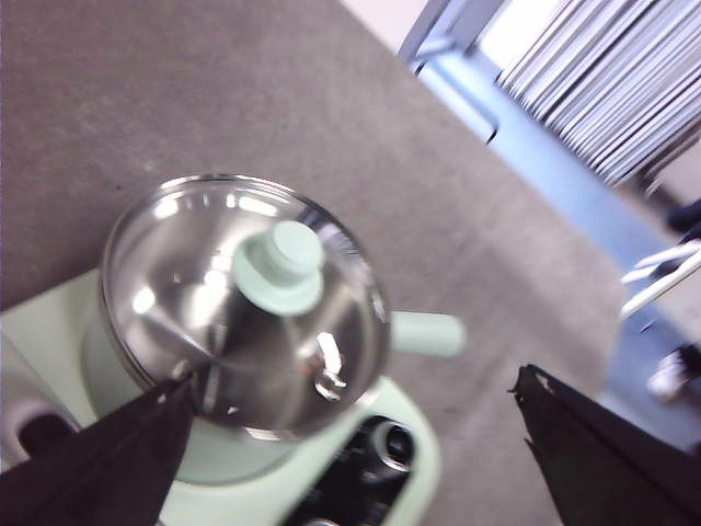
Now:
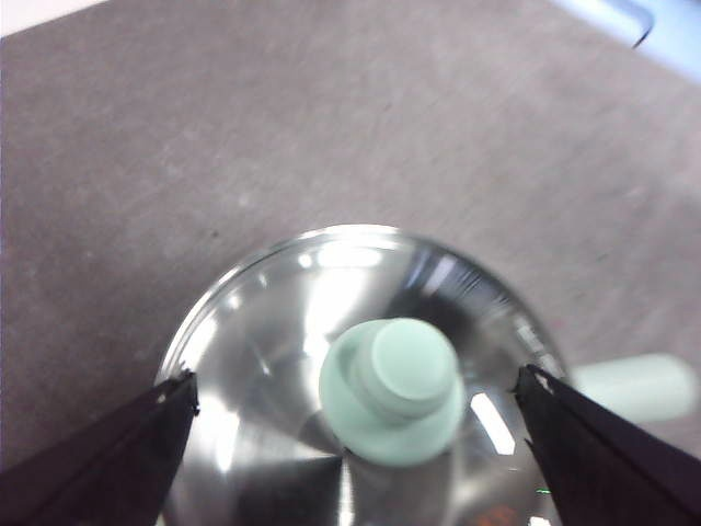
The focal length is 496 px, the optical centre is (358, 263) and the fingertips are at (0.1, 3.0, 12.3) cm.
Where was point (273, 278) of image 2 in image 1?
[196, 201]
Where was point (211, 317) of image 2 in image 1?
[148, 214]
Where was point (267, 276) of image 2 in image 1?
[193, 199]
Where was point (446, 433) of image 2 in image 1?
[307, 300]
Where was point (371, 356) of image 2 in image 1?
[273, 235]
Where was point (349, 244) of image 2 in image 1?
[256, 193]
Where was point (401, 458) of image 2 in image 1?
[278, 307]
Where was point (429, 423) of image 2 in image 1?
[298, 290]
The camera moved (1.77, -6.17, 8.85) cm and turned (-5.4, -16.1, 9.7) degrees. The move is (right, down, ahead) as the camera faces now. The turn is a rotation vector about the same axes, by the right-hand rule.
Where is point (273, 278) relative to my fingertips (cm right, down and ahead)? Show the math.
Match in image 1: (196, 201)
Lens distortion: small
Corrected for the turn = (196, 201) rotated by (5.4, 16.1, -9.7) degrees = (328, 173)
Parallax in y = 173 - 278 = -105 px
Pixels from centre = 173 - 263 = -90 px
Depth = (focal length * move down - pixels from centre * move ahead) / parallax = (496 * (-6.17) - (-90) * 8.85) / (-105) = (-3060.32 - (-796.5)) / (-105) = -2263.82 / (-105) = 21.6 cm
Right of the camera = (x - centre x) * depth / focal length = (273 - 358) * 21.6 / 496 = -3.7 cm
Down from the camera = (y - centre y) * depth / focal length = (278 - 263) * 21.6 / 496 = 0.7 cm
Offset = (right, down, depth) - fingertips = (-3.7, 0.7, 21.6) - (0.1, 3.0, 12.3) = (-3.8, -2.3, 9.3) cm
Would closing now pinch that exact spot? no
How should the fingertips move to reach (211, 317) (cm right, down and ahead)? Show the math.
Match in image 1: (148, 214)
Lens distortion: small
Corrected for the turn = (148, 214) rotated by (5.4, 16.1, -9.7) degrees = (288, 194)
Parallax in y = 194 - 317 = -123 px
Pixels from centre = 194 - 263 = -69 px
Depth = (focal length * move down - pixels from centre * move ahead) / parallax = (496 * (-6.17) - (-69) * 8.85) / (-123) = (-3060.32 - (-610.65)) / (-123) = -2449.67 / (-123) = 19.9 cm
Right of the camera = (x - centre x) * depth / focal length = (211 - 358) * 19.9 / 496 = -5.9 cm
Down from the camera = (y - centre y) * depth / focal length = (317 - 263) * 19.9 / 496 = 2.2 cm
Offset = (right, down, depth) - fingertips = (-5.9, 2.2, 19.9) - (0.1, 3.0, 12.3) = (-6.0, -0.8, 7.6) cm
Would closing now pinch that exact spot? no
